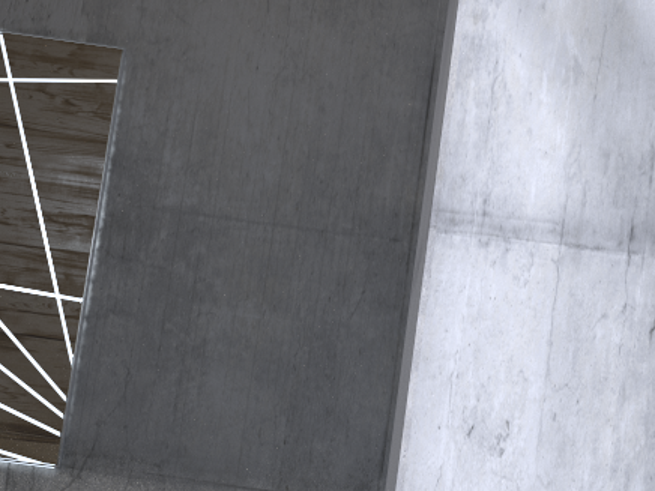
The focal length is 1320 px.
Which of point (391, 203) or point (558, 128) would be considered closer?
point (558, 128)

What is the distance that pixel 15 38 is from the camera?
4917 mm

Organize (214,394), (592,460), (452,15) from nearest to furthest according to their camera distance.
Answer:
(592,460) < (452,15) < (214,394)

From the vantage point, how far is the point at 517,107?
4.37ft

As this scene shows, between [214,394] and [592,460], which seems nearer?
[592,460]

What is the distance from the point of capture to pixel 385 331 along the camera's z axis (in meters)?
4.72

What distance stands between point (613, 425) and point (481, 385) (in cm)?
14

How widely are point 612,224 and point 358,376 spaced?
3417mm

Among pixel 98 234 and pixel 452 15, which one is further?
pixel 98 234

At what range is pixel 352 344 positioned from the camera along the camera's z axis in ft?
15.4

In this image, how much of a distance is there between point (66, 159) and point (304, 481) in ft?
4.67

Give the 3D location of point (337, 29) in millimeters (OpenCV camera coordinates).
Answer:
(41, -786, 4934)

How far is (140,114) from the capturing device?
488cm

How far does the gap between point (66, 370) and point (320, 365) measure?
89cm

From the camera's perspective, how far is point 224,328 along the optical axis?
473 cm

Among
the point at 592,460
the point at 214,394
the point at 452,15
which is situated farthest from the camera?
the point at 214,394

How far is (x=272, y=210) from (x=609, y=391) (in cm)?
357

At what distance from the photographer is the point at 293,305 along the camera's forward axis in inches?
187

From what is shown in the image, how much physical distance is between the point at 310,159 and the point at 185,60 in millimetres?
579

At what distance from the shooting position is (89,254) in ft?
15.6

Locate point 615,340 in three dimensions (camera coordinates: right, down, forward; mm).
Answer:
(285, 93, 1286)

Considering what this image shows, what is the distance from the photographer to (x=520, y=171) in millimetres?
1321

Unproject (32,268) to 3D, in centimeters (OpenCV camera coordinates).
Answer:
(-104, 9, 475)
